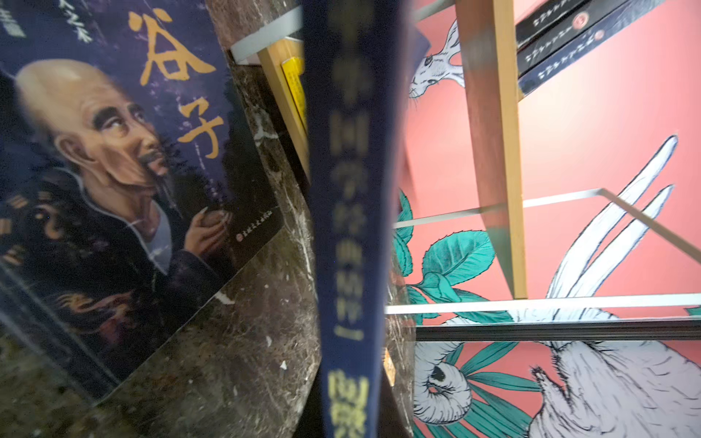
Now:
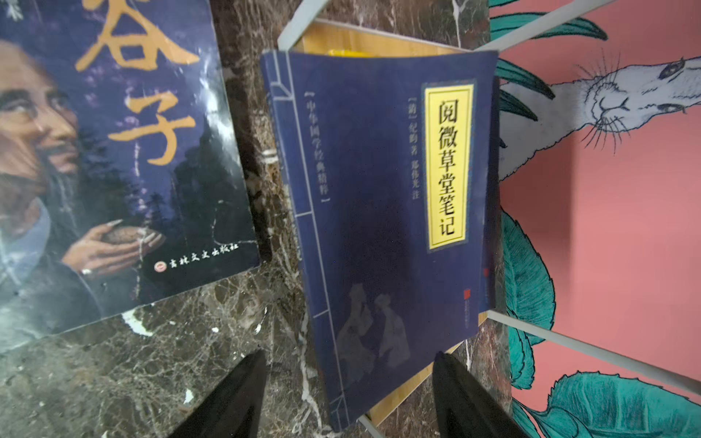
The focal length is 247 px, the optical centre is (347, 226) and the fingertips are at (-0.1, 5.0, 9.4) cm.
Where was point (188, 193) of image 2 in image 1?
[234, 178]
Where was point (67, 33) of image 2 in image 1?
[126, 52]
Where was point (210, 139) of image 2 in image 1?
[235, 133]
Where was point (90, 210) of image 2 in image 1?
[187, 203]
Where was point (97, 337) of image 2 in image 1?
[204, 315]
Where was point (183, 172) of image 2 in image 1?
[227, 161]
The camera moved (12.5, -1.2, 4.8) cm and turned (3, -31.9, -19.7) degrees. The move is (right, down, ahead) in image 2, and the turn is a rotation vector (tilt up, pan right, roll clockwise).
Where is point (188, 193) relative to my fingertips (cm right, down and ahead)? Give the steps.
Same point in image 1: (234, 178)
Lens distortion: small
Corrected for the turn = (234, 178) rotated by (-3, 31.9, 19.7) degrees = (395, 184)
Parallax in x = 395 - 188 = 207 px
Pixels from centre = 395 - 347 = 48 px
Depth = (focal length * move right - pixels from centre * move ahead) / parallax = (247 * 12.5 - 48 * 4.8) / 207 = (3087.5 - 230.4) / 207 = 2857.1 / 207 = 13.8 cm
Right of the camera = (x - centre x) * depth / focal length = (188 - 347) * 13.8 / 247 = -8.9 cm
Down from the camera = (y - centre y) * depth / focal length = (193 - 226) * 13.8 / 247 = -1.8 cm
From the fingertips = (right, down, depth) - fingertips = (-8.9, -1.8, 13.8) - (-0.1, 5.0, 9.4) = (-8.8, -6.8, 4.4) cm
If I closed now, would that point be between the fingertips? no
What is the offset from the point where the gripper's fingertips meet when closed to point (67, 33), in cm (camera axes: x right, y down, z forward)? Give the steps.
Same point in image 1: (126, 52)
Lens distortion: small
Corrected for the turn = (126, 52) rotated by (-3, 31.9, 19.7) degrees = (354, 74)
Parallax in x = 354 - 67 = 287 px
Pixels from centre = 354 - 347 = 7 px
Depth = (focal length * move right - pixels from centre * move ahead) / parallax = (247 * 12.5 - 7 * 4.8) / 287 = (3087.5 - 33.6) / 287 = 3053.9 / 287 = 10.6 cm
Right of the camera ≈ -12.0 cm
Down from the camera ≈ -7.8 cm
From the fingertips = (right, down, depth) - fingertips = (-12.0, -7.8, 10.6) - (-0.1, 5.0, 9.4) = (-11.9, -12.8, 1.2) cm
If I closed now, would that point be between the fingertips? no
